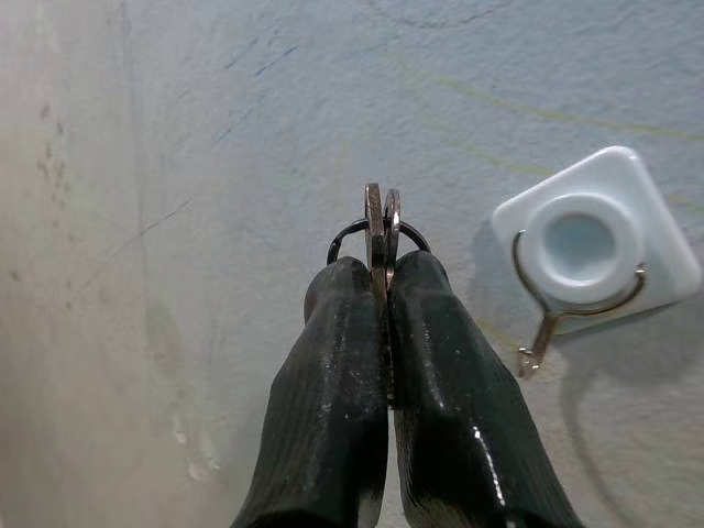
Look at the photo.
How far apart are the keys seen at (378,226) and point (641,508) in real space, point to point? Roughly is fine.
=> 102 mm
How far apart are point (76,197) and the hook seen at (584,257) in real space, point to point? Roughly is fine.
=> 406 mm
How far apart are point (343,65) and point (169,345) in real space, point to point? Roughly is fine.
=> 219 mm
